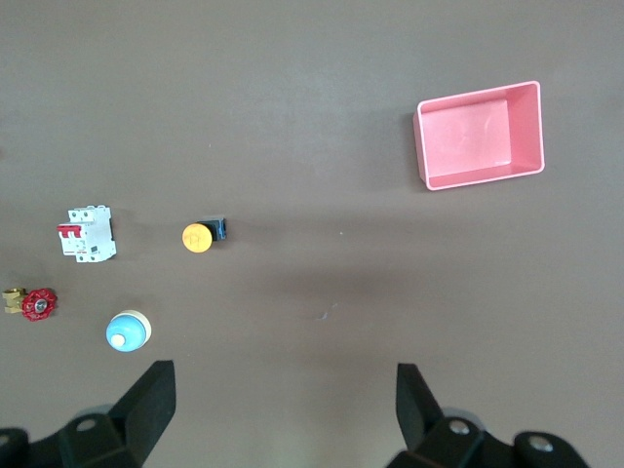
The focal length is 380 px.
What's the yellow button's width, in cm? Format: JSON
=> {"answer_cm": 3.9}
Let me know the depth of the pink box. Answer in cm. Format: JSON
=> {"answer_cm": 52.1}
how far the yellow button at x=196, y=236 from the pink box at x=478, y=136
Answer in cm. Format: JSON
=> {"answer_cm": 40.7}
